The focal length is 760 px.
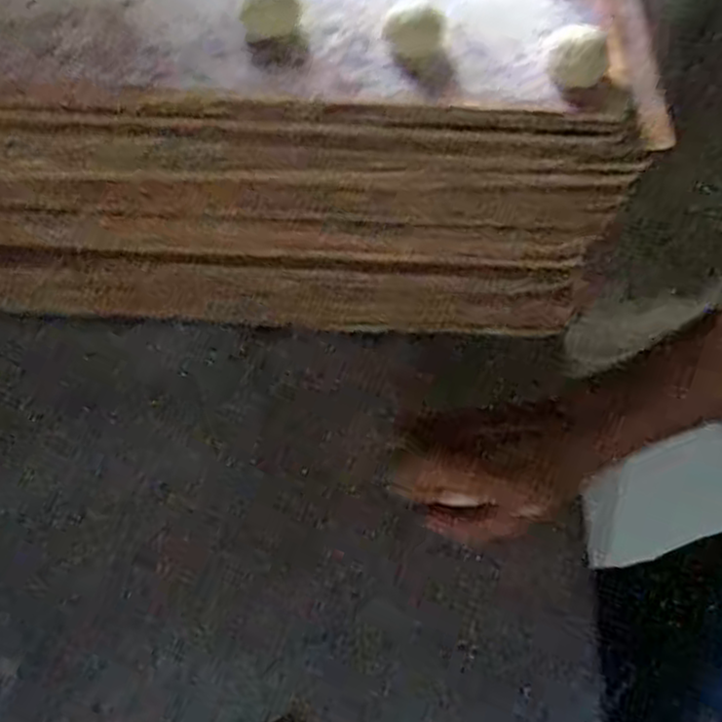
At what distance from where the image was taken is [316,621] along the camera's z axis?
0.484 m

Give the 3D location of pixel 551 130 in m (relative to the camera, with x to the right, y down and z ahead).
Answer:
(0.100, -0.122, 0.402)

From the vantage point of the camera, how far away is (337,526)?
1.657 feet

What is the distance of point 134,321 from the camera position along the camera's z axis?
53.6 cm

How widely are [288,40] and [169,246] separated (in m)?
0.165

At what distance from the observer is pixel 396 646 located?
47.9 cm

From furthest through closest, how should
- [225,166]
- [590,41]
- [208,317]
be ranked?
[208,317], [225,166], [590,41]

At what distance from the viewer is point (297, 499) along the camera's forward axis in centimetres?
51.1

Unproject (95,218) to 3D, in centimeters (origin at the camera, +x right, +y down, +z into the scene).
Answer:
(-17.3, -9.3, 47.4)

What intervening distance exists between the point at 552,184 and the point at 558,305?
0.124 meters

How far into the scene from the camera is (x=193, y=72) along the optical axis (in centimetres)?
38.8

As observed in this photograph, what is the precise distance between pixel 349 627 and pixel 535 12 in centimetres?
37.7

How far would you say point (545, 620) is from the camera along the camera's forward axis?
480 mm

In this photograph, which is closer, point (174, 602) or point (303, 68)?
point (303, 68)

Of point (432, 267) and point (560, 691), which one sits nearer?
point (560, 691)

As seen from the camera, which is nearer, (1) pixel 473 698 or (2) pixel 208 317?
(1) pixel 473 698

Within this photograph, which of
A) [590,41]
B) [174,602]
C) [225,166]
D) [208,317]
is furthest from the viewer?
[208,317]

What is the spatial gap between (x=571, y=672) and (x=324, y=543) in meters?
0.158

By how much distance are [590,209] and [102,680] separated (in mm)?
397

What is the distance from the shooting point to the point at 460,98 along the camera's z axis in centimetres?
39.2

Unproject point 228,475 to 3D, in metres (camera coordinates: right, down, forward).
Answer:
(-0.089, 0.076, 0.511)

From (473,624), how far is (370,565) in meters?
0.068

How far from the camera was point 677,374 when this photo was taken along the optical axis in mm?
460
